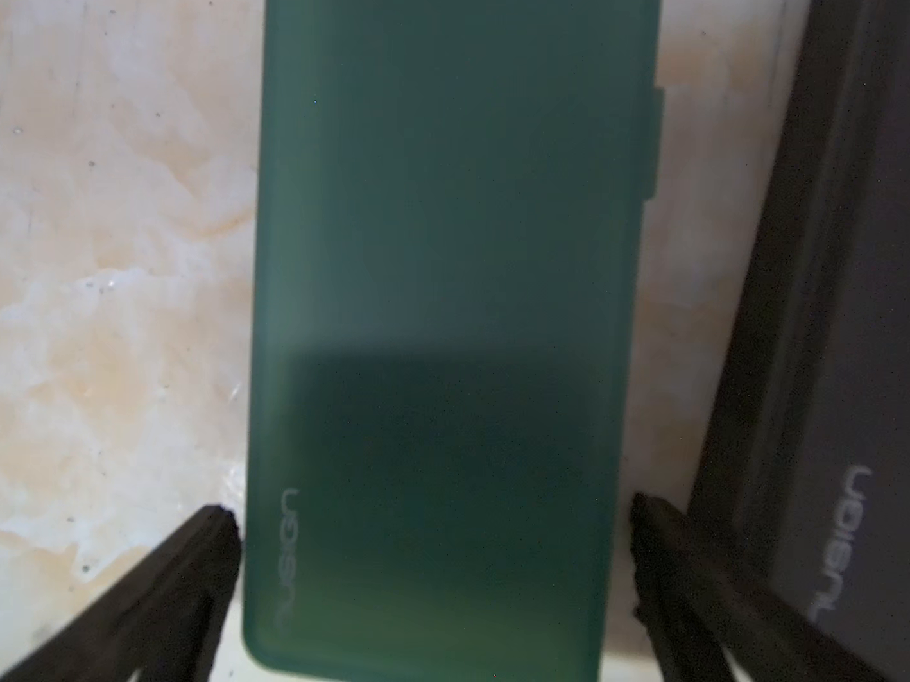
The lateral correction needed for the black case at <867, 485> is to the right.
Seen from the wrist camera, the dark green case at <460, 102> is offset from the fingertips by 6 millimetres right.
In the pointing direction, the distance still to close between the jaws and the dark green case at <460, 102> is 26 millimetres.
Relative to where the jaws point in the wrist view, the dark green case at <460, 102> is 81 millimetres up.
